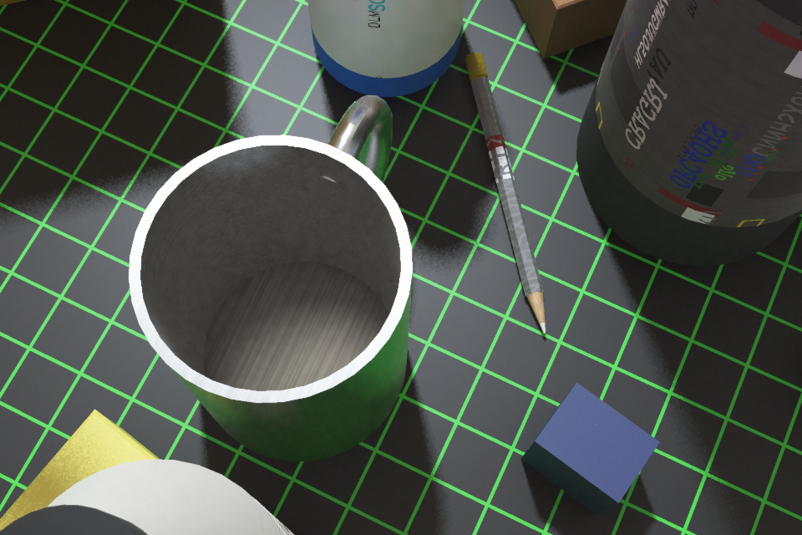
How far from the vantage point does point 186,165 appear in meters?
0.28

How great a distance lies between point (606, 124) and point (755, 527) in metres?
0.15

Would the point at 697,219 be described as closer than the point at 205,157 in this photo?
No

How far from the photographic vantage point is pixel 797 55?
24.8cm

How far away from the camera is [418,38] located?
36.9 centimetres

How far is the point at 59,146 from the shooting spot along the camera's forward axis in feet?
1.30

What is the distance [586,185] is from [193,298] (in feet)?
0.50

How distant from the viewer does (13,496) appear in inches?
13.95

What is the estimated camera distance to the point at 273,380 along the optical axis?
0.36 m

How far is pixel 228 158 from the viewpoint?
288 millimetres

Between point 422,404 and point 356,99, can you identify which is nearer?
point 422,404

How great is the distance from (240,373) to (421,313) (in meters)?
0.07

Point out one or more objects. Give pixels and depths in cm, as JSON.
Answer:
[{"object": "pencil", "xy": [506, 185], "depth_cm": 38.6}, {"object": "mug", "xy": [282, 285], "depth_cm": 37.5}]

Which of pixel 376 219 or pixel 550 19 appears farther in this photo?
pixel 550 19

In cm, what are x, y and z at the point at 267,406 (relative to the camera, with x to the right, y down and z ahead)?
(-3.4, 3.6, 26.7)

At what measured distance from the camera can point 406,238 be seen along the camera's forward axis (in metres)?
0.28

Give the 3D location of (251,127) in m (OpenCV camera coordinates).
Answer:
(-0.058, -0.054, 0.400)

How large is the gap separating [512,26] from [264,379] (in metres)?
0.17
